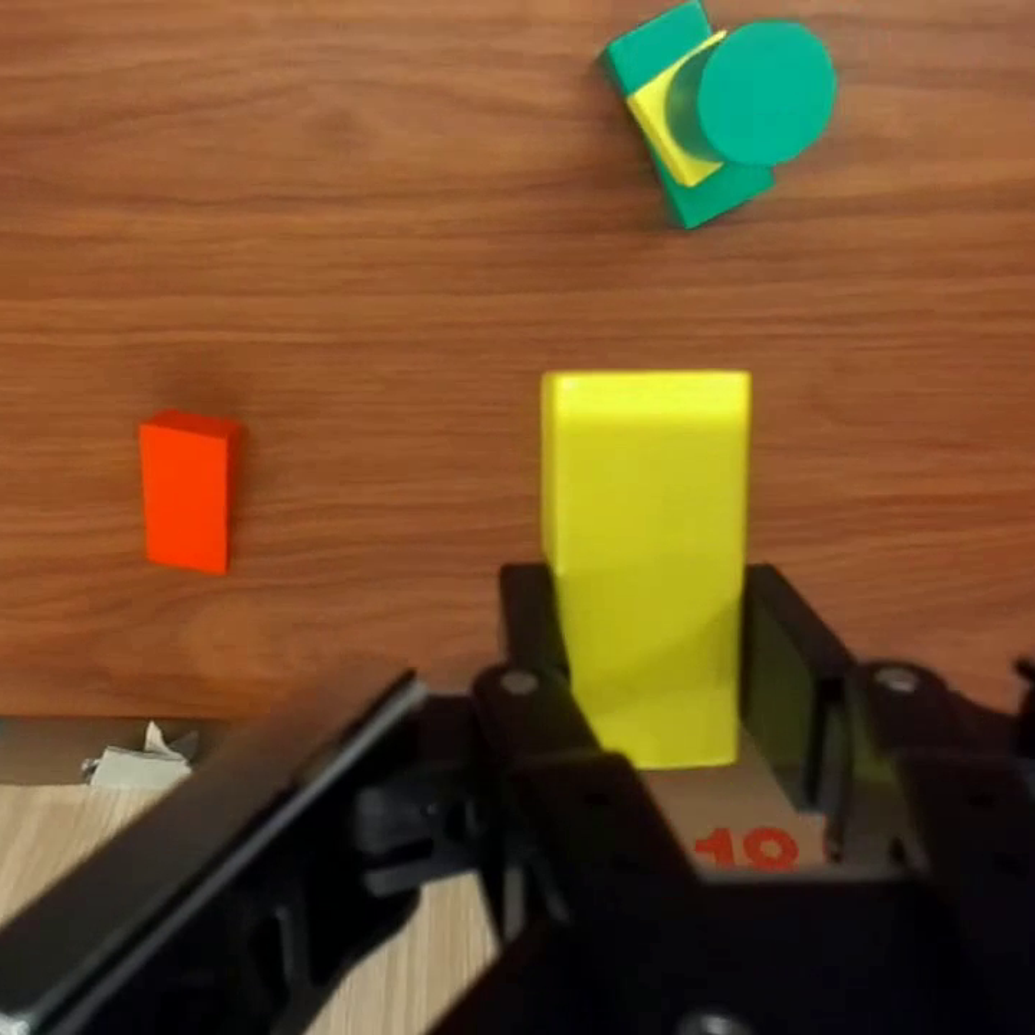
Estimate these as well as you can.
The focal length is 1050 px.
(1) If this photo were converted to a disparity image with closer points shown lighter, which would be darker, the red-orange wedge block seen at <187, 492> or the yellow block seen at <647, 562>?
Solution: the red-orange wedge block
(2) Is the x-value of the yellow block seen at <647, 562> larger than that of the red-orange wedge block seen at <187, 492> in the image?
Solution: yes
(3) To slide the red-orange wedge block seen at <187, 492> away from the centre of the photo, which side of it should I push, left or right?
Solution: right
(4) If they were matching objects, which would take up more pixels in this wrist-camera shot, the yellow block seen at <647, 562> or the red-orange wedge block seen at <187, 492>?
Solution: the yellow block
